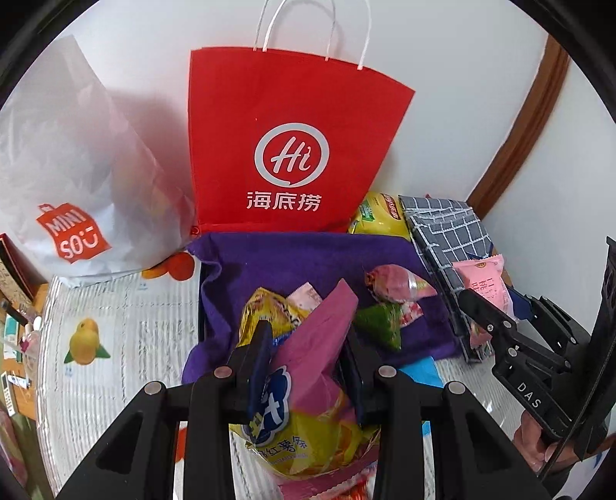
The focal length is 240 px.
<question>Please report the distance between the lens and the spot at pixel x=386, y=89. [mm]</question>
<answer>Estimated at 181 millimetres.</answer>
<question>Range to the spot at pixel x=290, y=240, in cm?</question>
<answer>33.5 centimetres or so.</answer>
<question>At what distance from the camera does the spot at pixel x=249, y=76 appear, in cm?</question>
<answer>Approximately 15.4 centimetres.</answer>
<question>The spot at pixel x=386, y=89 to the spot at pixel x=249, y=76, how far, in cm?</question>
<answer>I'd say 13.6 centimetres.</answer>
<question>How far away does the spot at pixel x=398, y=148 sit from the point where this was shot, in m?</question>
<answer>0.381 metres or so.</answer>
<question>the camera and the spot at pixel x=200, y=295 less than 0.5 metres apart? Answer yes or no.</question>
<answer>Yes.</answer>
